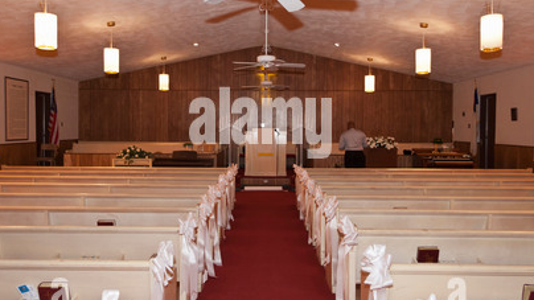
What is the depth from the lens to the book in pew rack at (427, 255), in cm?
317.6
